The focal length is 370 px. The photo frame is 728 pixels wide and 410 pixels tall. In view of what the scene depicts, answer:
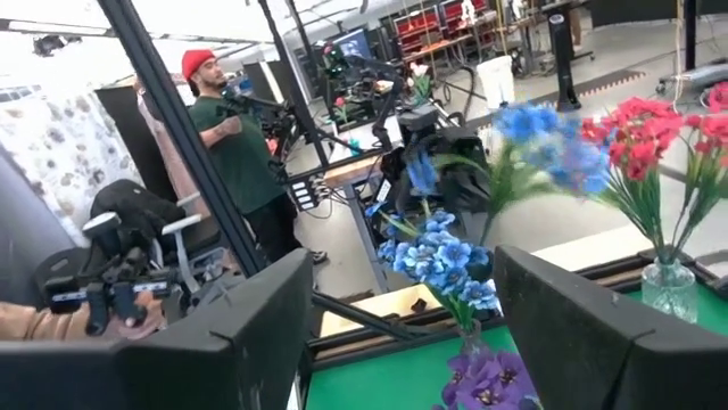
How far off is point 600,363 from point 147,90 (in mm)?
627

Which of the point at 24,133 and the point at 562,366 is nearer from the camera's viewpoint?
the point at 562,366

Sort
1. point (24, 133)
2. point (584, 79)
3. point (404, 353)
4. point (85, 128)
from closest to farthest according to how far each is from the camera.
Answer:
1. point (404, 353)
2. point (24, 133)
3. point (85, 128)
4. point (584, 79)

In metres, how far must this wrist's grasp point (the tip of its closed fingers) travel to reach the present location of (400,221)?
0.43

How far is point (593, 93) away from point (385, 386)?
4.31 meters

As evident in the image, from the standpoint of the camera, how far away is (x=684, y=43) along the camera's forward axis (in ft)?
10.76

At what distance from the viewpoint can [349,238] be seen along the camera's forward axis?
9.811 feet

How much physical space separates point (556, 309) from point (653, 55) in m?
5.50

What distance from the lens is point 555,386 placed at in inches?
3.06

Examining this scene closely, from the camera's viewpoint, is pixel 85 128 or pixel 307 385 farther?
pixel 85 128

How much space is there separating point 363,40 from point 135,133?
200.7 cm

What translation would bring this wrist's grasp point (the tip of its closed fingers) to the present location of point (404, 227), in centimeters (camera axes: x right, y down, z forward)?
(4.8, 1.6, 40.7)

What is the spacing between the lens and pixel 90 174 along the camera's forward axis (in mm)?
2534

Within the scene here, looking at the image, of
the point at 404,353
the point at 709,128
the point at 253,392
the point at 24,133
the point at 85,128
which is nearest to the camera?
the point at 253,392

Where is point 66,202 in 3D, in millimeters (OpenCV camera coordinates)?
(-1892, -1, 2333)

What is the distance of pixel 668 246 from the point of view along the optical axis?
0.54m

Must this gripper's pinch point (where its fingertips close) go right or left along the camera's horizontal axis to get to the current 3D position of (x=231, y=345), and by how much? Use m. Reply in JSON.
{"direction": "left", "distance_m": 0.031}

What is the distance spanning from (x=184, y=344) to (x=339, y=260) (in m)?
2.73

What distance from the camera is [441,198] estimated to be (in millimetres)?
539

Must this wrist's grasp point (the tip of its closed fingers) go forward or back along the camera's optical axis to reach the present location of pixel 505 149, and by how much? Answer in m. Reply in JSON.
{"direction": "forward", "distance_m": 0.306}

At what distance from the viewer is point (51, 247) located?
84.78 inches

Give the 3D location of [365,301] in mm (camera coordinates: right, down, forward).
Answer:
(7, 235, 879)

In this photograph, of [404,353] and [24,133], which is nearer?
[404,353]

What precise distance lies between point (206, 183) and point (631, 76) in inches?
185.57

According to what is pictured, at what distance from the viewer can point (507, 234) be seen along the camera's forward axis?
2.41m

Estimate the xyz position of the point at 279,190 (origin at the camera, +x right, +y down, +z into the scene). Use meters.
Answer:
(-0.494, -0.069, 2.188)

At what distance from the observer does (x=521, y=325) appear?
0.09 meters
